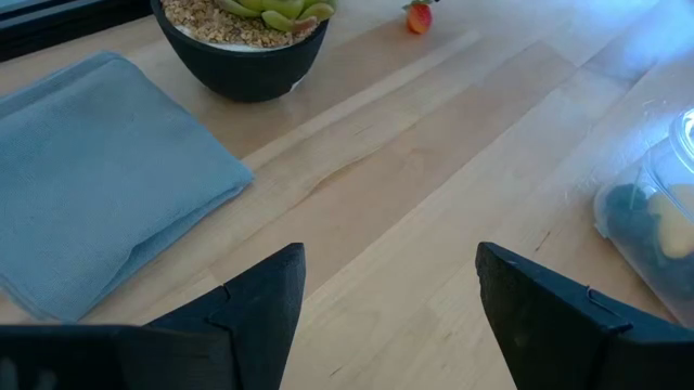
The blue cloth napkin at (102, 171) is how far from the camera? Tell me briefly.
The blue cloth napkin at (102, 171) sits 18.9 cm from the camera.
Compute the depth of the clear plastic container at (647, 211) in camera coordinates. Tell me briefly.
The clear plastic container at (647, 211) has a depth from the camera of 22.3 cm.
